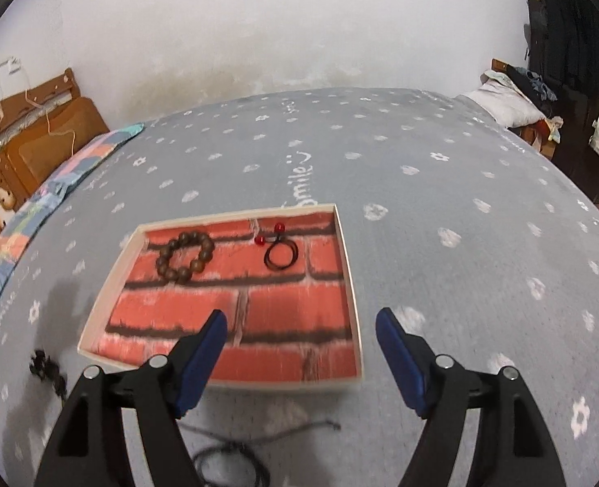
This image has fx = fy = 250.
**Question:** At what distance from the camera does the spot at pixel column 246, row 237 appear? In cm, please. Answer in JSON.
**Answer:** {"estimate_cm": 36.7}

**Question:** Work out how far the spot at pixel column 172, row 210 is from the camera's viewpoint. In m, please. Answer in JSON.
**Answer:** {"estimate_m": 0.450}

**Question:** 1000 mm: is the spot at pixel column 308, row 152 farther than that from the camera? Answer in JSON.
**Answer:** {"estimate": false}

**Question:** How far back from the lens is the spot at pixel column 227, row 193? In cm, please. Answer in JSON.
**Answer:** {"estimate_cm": 47.0}

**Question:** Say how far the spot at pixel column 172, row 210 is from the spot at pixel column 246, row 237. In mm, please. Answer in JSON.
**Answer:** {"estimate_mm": 198}

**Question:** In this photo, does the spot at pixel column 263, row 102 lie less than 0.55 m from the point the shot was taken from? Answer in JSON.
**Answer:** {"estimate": false}

